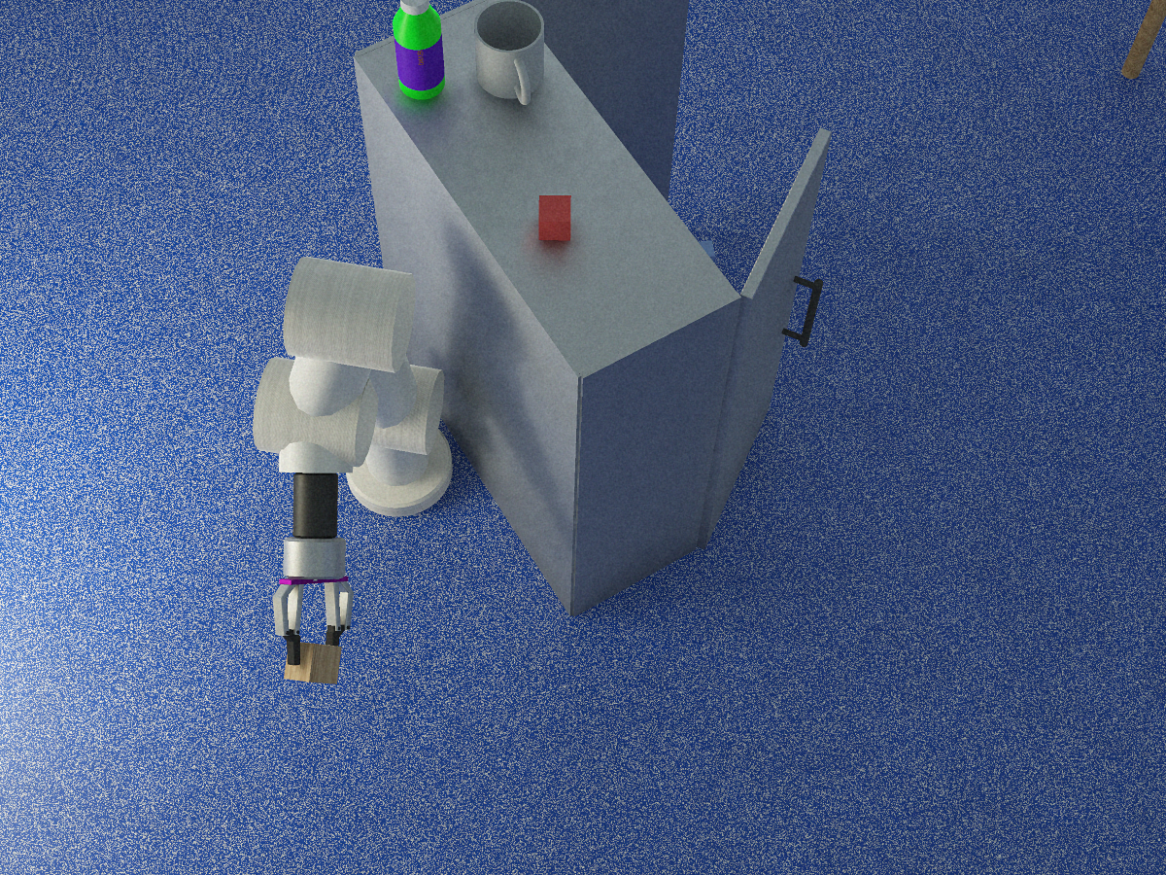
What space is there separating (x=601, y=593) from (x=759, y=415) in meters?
0.324

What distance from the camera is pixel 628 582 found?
228.1cm

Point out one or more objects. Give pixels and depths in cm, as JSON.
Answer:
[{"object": "cube", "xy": [316, 664], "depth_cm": 198.2}, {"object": "block", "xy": [555, 218], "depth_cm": 178.9}]

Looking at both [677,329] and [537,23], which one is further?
[537,23]

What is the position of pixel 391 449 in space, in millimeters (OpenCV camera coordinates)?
(-247, 16, 2231)

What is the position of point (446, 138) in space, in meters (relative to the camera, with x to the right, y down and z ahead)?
(-0.148, -0.323, 1.877)

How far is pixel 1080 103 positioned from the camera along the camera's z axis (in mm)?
2704

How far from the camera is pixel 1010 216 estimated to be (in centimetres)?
259.8

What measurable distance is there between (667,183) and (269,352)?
61.1 cm

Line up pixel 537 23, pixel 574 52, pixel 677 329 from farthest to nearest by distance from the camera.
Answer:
pixel 574 52
pixel 537 23
pixel 677 329

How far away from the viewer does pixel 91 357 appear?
2.448 metres

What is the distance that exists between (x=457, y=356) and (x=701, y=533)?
1.332ft

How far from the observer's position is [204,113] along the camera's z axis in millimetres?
2661

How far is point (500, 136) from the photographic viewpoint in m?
1.880

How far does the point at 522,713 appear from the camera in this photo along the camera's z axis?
2208 mm

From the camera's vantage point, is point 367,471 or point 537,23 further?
point 367,471

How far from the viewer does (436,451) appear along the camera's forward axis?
234.7cm

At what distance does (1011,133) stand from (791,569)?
0.832 meters
